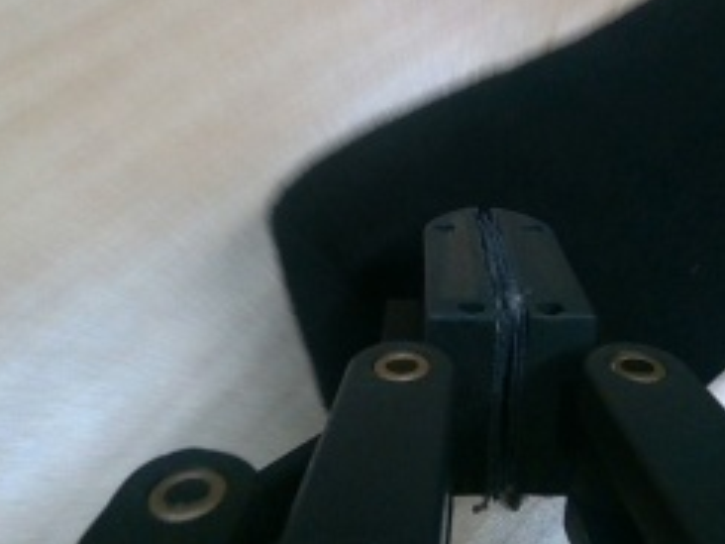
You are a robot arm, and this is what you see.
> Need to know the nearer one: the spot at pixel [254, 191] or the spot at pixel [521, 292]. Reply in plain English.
In the depth comparison of the spot at pixel [254, 191] and the spot at pixel [521, 292], the closer one is the spot at pixel [521, 292].
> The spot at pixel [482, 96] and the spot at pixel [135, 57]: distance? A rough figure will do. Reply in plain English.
Measured point to point, the spot at pixel [482, 96] and the spot at pixel [135, 57] are 81 mm apart.
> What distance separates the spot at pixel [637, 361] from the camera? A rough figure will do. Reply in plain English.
The spot at pixel [637, 361] lies at roughly 75 mm from the camera.
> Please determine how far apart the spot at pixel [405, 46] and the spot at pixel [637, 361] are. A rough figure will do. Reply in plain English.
The distance separating the spot at pixel [405, 46] and the spot at pixel [637, 361] is roughly 106 mm.
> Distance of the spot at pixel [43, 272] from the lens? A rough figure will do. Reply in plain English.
Relative to the camera, the spot at pixel [43, 272] sits at a depth of 135 mm.
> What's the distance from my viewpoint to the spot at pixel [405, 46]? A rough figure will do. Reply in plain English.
The depth of the spot at pixel [405, 46] is 155 mm.
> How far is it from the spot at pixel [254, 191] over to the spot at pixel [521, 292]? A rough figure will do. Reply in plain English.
From the spot at pixel [254, 191] to the spot at pixel [521, 292] it is 75 mm.
